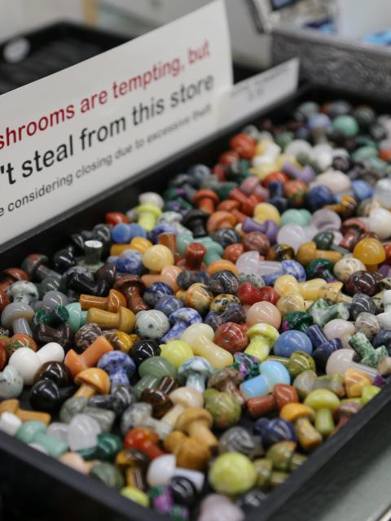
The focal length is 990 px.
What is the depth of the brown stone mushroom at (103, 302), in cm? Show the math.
Opposite edges: (81, 307), (126, 298)
Real size ≈ 2.0 cm
Apparent size = √((126 − 81)² + (307 − 298)²) = 46 px
Distance = focal length × real size ÷ apparent size = 990 × 2.0 ÷ 46 = 43.0 cm
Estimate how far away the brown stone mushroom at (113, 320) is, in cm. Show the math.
Opposite edges: (87, 314), (135, 321)
Real size ≈ 2.1 cm
Apparent size = √((135 − 87)² + (321 − 314)²) = 49 px
Distance = focal length × real size ÷ apparent size = 990 × 2.1 ÷ 49 = 42.4 cm
